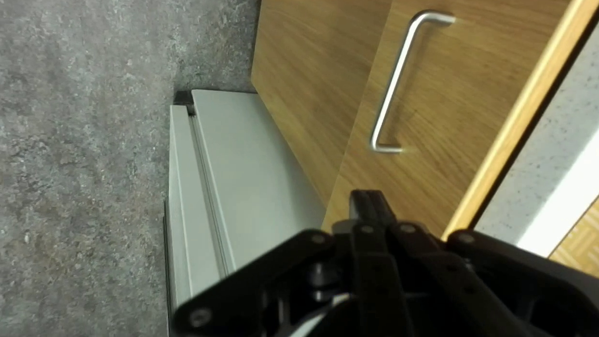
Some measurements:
Would you say the spot at (12, 109) or the spot at (291, 231) is farther from the camera?
Answer: the spot at (12, 109)
Would you say the spot at (484, 142) or the spot at (301, 105) is farther from the camera?
Answer: the spot at (301, 105)
Would you say the spot at (549, 91) or the spot at (190, 10) is farther from the camera?
Answer: the spot at (190, 10)
Find the real distance, not the image one, between the spot at (190, 10) and the spot at (484, 142). (in inches) Roughly is fine.
Answer: 35 inches
